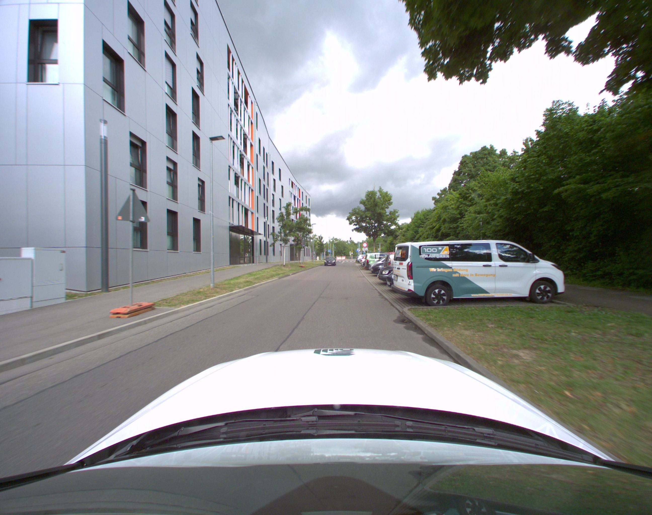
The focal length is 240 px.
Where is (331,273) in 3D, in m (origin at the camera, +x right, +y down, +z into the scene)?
(0.13, 1.52, 21.51)

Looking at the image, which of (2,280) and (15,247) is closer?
(2,280)

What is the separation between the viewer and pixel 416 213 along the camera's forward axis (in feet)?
146

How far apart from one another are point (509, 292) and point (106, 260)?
1326cm

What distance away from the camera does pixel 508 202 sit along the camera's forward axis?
11739 millimetres

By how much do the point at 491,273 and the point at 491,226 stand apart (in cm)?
1047

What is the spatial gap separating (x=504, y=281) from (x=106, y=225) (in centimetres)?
1321

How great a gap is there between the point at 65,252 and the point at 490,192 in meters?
22.8

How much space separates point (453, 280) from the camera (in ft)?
23.4

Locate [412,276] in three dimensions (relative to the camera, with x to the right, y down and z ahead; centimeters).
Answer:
(237, 57, 703)

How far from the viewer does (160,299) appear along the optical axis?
777 centimetres

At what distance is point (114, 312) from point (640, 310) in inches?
505

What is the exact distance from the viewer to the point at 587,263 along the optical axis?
36.2 feet

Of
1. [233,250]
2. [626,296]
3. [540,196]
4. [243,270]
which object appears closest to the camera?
[626,296]

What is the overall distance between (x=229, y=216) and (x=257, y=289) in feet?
44.0

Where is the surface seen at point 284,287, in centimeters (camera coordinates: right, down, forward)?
(-223, 149, 1180)

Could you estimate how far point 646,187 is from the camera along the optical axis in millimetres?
6676

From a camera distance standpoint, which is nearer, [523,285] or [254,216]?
[523,285]

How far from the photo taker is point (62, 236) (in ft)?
27.6

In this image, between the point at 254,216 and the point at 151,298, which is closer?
the point at 151,298

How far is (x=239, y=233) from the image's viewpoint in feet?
82.5

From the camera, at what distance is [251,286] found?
1141cm

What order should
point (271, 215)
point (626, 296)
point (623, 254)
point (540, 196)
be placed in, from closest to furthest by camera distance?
point (626, 296)
point (623, 254)
point (540, 196)
point (271, 215)
